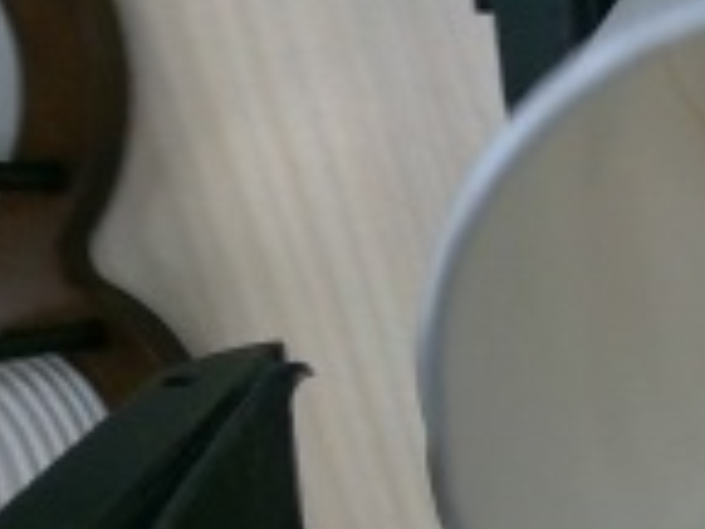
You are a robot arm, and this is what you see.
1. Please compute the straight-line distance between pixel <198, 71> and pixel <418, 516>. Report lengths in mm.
112 mm
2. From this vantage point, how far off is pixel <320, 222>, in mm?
243 mm
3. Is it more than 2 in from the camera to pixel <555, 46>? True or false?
true
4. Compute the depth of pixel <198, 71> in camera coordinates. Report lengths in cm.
25.8 cm
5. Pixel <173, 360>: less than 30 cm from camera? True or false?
true
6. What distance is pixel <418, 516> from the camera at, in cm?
23.5 cm
